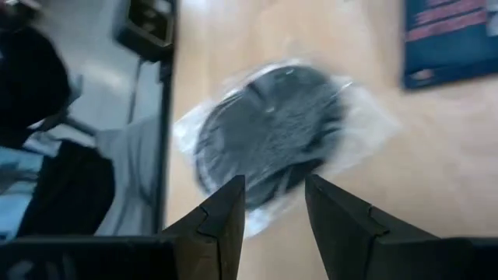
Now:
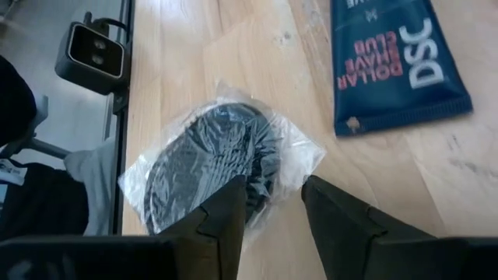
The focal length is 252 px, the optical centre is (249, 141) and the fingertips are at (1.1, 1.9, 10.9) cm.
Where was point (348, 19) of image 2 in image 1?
out of view
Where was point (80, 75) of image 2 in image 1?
[133, 40]
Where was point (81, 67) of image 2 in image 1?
[135, 32]
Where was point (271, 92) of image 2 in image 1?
[333, 54]
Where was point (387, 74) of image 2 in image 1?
[469, 23]
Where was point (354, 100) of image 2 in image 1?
[426, 52]
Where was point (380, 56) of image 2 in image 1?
[462, 6]
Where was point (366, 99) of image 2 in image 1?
[440, 49]
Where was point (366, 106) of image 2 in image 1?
[440, 57]
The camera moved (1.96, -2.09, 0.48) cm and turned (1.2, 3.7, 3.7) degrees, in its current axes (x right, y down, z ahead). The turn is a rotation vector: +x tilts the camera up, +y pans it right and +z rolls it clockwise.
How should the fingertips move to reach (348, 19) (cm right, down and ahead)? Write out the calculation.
Same point in image 1: out of view, so can't triangulate
Depth by eye ≈ 9.8 cm
Right of the camera = (x - centre x) * depth / focal length = (348 - 249) * 9.8 / 252 = 3.9 cm
Down from the camera = (y - centre y) * depth / focal length = (19 - 141) * 9.8 / 252 = -4.7 cm
From the fingertips = (right, down, depth) - fingertips = (3.9, -4.7, 9.8) - (1.1, 1.9, 10.9) = (2.8, -6.6, -1.1) cm
Between the fingers? no
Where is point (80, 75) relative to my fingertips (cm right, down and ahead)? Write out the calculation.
Same point in image 1: (133, 40)
Lens distortion: small
With the camera's turn undone = (133, 40) rotated by (-1.2, -3.7, -3.7) degrees = (107, 51)
Disparity in x = 107 - 80 = 27 px
Pixels from centre = 107 - 249 = -142 px
Depth = (focal length * move right - pixels from centre * move ahead) / disparity = (252 * 1.96 - (-142) * 0.48) / 27 = (493.92 - (-68.16)) / 27 = 562.08 / 27 = 20.8 cm
Right of the camera ≈ -14.1 cm
Down from the camera ≈ -5.5 cm
From the fingertips = (right, down, depth) - fingertips = (-14.1, -5.5, 20.8) - (1.1, 1.9, 10.9) = (-15.2, -7.4, 9.9) cm
Between the fingers? no
